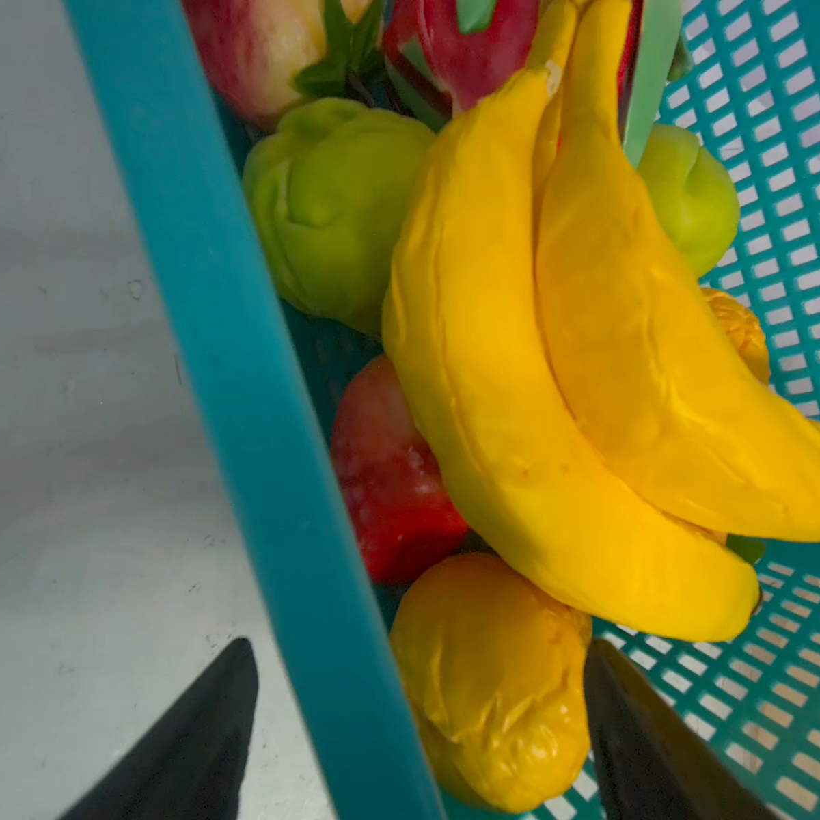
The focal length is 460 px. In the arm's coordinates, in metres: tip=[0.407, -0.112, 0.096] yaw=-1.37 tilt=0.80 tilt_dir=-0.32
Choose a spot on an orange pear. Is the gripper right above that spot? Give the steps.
Orange pear: pixel (484, 682)
Spot straight below the gripper: (318, 601)
Error right in the image ≈ 0.024 m
Error up in the image ≈ -0.010 m
Image right, in the arm's axes = (cos(yaw), sin(yaw)) = (cos(-1.37), sin(-1.37)) = (0.199, -0.980)
Image up, in the arm's axes = (-sin(yaw), cos(yaw)) = (0.980, 0.199)
Move = error right × image right + error up × image up = 0.024 × (0.199, -0.980) + (-0.010) × (0.980, 0.199) = (-0.005, -0.026) m
Target = tip + move = (0.407, -0.112) + (-0.005, -0.026) = (0.402, -0.138) m
Length of the move = √((-0.005)² + (-0.026)²) = 0.026 m
Lined up (within 0.02 m)? 0.026 ≥ 0.02, so no
